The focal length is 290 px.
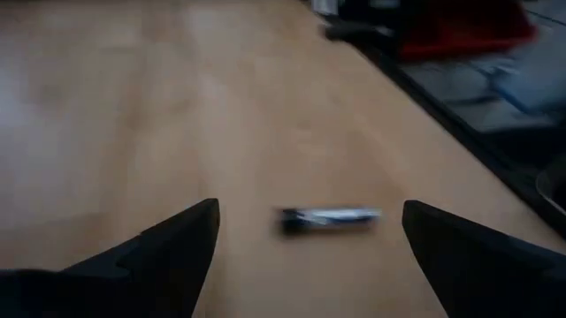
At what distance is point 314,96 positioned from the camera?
214 millimetres

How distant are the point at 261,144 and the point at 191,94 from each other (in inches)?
3.02

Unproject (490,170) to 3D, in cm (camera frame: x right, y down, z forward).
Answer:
(11.7, 0.5, 16.2)

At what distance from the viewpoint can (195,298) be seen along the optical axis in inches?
3.36

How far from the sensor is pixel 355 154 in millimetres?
169

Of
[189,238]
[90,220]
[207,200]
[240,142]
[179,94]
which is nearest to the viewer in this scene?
[189,238]

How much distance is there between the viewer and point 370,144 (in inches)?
6.90

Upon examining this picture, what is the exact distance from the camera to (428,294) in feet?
0.36

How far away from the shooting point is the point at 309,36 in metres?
0.30

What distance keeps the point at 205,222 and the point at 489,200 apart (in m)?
0.14

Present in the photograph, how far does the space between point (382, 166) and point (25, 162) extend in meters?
0.20

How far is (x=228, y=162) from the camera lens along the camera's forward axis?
160 millimetres

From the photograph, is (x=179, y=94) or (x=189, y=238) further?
(x=179, y=94)

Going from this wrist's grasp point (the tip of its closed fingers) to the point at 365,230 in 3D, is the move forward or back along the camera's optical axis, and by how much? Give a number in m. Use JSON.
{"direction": "forward", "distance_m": 0.021}

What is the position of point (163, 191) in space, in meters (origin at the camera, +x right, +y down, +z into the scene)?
(-0.061, 0.015, 0.144)

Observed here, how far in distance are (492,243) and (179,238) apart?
0.08 meters

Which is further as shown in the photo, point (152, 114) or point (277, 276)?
point (152, 114)

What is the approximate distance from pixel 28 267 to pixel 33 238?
1.4 centimetres

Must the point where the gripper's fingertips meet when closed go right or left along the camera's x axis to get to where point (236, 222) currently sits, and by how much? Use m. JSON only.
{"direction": "left", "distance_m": 0.032}

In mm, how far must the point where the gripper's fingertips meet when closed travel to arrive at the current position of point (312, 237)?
23

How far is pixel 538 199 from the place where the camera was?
0.456ft

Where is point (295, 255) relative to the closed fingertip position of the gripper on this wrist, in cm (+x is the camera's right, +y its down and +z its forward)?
(-0.6, 2.1, 1.2)

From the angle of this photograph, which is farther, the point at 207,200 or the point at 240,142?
the point at 240,142

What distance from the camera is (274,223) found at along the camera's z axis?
0.433 ft

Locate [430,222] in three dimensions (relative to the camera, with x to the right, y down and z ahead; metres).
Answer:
(0.046, 0.019, 0.090)

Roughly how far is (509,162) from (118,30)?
356 millimetres

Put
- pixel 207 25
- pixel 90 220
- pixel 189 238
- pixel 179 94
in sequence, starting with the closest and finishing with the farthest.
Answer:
pixel 189 238 → pixel 90 220 → pixel 179 94 → pixel 207 25
